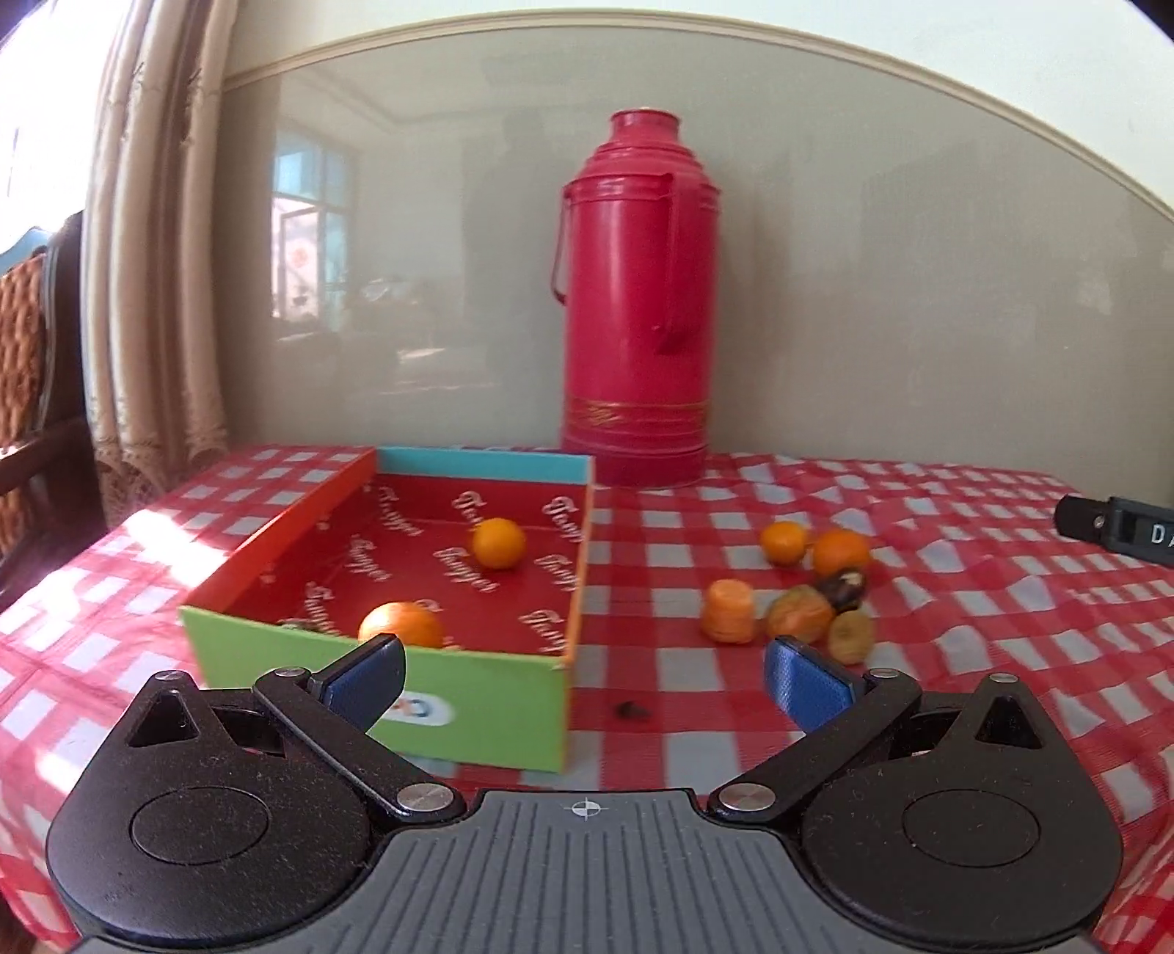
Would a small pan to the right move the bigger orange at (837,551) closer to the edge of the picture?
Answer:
No
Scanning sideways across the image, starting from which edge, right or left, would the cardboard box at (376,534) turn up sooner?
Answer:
Left
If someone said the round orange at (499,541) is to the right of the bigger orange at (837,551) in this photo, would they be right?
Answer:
No
